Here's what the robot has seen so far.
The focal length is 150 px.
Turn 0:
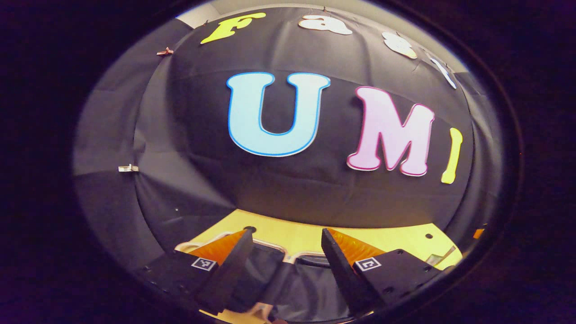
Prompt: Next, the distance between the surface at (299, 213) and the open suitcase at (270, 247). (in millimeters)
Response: roughly 219mm

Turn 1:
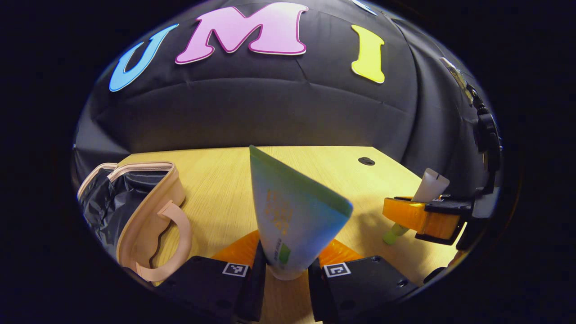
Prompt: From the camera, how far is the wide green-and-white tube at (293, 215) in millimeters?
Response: roughly 58mm

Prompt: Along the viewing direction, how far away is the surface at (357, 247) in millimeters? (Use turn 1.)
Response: roughly 145mm

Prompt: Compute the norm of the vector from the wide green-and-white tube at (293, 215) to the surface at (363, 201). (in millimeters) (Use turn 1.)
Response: roughly 226mm

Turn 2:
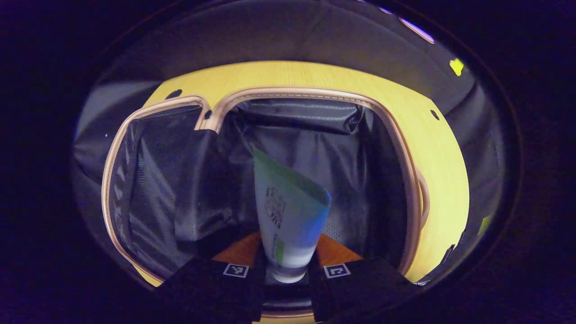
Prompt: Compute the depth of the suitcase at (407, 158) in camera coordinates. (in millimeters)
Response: roughly 116mm

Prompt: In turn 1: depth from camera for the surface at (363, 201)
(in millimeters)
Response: roughly 231mm

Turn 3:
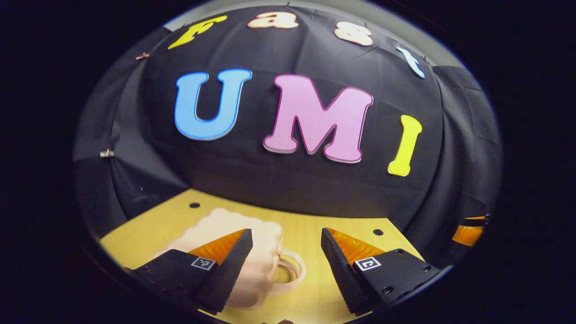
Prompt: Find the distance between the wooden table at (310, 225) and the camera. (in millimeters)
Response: roughly 545mm

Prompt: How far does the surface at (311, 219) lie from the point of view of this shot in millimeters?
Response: roughly 589mm

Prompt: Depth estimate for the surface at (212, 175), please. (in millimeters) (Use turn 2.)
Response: roughly 132mm

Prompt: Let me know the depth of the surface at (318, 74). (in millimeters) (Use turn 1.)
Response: roughly 313mm

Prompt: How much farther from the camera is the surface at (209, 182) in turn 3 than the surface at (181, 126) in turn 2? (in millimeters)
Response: 413mm

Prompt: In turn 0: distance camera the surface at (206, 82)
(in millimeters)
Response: roughly 400mm

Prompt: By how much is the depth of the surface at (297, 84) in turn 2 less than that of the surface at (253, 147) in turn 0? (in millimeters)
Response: 185mm

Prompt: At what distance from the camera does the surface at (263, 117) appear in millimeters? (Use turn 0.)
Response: roughly 415mm

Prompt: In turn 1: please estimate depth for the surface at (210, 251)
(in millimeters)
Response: roughly 127mm

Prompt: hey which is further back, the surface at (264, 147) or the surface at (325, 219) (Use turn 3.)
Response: the surface at (325, 219)

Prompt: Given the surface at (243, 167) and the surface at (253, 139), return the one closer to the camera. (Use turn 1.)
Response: the surface at (243, 167)

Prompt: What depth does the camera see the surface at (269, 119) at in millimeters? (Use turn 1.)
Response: roughly 389mm

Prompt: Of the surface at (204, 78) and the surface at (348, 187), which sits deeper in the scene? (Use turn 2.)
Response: the surface at (204, 78)

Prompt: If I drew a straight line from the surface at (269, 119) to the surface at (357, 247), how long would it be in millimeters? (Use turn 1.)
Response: roughly 390mm

